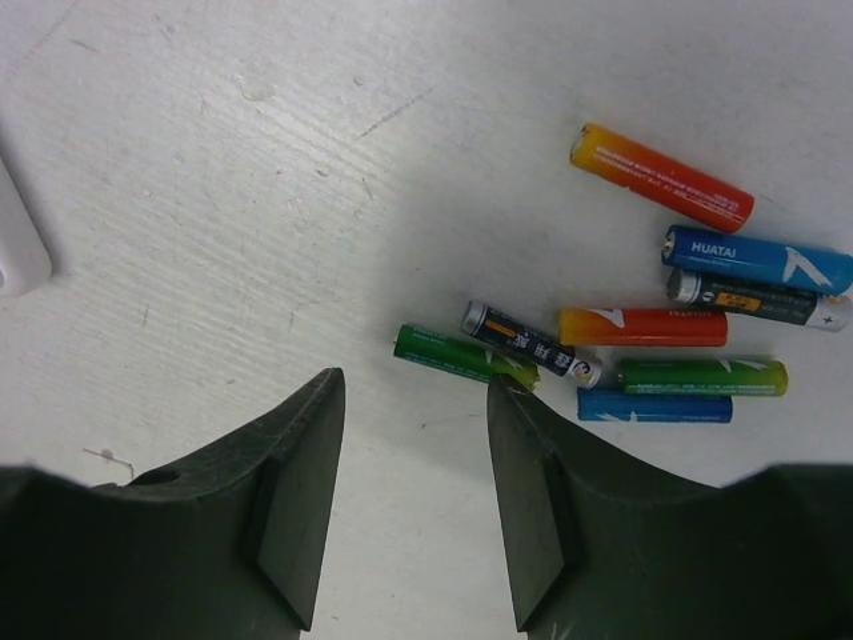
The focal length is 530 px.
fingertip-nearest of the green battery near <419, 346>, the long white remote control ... the green battery
